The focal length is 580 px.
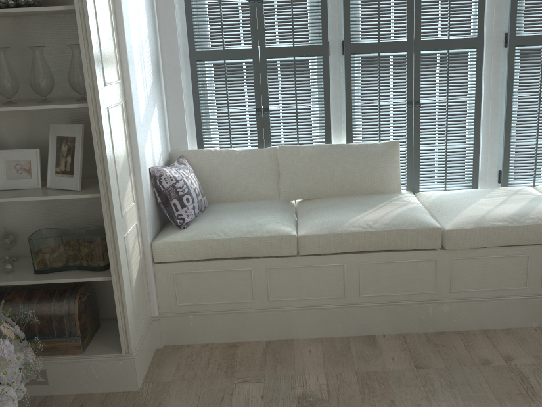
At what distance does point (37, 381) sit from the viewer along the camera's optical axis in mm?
2879

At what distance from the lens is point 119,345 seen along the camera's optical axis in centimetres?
293

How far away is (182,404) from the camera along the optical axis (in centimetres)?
275

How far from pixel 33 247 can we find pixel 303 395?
146 cm

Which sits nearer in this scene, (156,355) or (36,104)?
(36,104)

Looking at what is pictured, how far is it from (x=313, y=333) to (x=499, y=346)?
3.27ft

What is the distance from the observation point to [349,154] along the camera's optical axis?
3.64m

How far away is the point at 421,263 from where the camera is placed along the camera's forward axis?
10.3 ft

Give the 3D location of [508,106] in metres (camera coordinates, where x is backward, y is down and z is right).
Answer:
(-3.63, -0.61, 1.51)

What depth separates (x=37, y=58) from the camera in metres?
2.67

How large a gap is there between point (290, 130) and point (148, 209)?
1089 mm

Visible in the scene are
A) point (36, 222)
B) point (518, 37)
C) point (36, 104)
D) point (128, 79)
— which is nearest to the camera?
point (36, 104)

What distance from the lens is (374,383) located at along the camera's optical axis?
110 inches

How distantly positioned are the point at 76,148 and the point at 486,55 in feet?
8.25

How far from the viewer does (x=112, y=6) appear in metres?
2.76

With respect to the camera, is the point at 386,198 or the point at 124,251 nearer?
the point at 124,251

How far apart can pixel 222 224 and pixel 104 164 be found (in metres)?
0.86

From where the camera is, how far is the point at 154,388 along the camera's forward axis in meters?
2.90

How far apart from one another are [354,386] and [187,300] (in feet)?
3.36

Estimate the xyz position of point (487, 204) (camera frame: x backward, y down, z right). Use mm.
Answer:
(-3331, 4, 1258)

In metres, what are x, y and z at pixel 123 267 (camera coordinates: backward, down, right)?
(-2.75, 0.30, -0.69)

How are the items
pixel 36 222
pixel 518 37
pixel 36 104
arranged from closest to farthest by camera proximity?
pixel 36 104 → pixel 36 222 → pixel 518 37

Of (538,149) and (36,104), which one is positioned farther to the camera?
(538,149)
